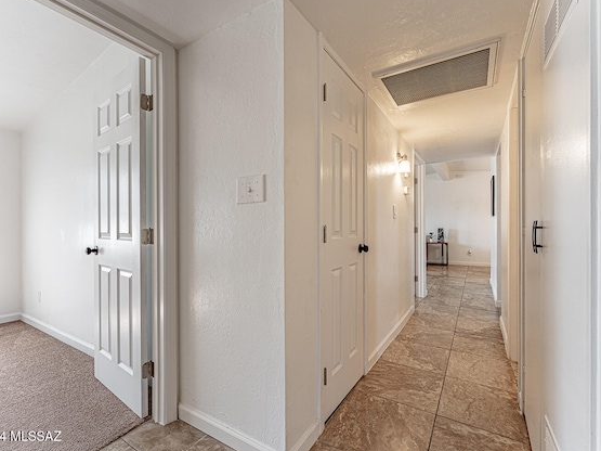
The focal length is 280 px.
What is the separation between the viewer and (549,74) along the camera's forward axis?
3.36 feet

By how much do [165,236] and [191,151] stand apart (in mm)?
513

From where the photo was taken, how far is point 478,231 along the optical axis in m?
7.42

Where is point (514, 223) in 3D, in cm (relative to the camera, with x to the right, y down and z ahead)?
(185, -1, 236)

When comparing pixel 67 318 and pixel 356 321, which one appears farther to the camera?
pixel 67 318

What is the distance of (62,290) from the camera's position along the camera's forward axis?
291 centimetres

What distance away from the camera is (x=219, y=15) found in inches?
56.2

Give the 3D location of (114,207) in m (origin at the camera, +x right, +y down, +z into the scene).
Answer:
(-1.21, -0.12, 1.91)

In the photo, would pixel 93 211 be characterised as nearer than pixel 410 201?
Yes

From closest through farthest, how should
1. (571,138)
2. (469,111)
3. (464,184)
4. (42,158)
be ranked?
1. (571,138)
2. (469,111)
3. (42,158)
4. (464,184)

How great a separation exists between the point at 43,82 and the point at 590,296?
384 centimetres

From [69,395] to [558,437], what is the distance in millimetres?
2653

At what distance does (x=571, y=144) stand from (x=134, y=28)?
194cm

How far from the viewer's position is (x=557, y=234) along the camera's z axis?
36.7 inches

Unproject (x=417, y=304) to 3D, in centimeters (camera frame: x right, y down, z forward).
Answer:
(169, 113, 401)

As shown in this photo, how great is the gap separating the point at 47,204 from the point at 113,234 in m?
1.92

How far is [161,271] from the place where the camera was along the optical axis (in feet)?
5.44

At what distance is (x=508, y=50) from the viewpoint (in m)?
1.66

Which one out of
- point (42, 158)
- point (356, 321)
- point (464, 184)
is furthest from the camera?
point (464, 184)

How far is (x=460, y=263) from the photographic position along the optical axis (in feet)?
24.9

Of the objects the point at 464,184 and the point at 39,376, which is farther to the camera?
the point at 464,184

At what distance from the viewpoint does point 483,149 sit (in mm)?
3724

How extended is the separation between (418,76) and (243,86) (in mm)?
1289
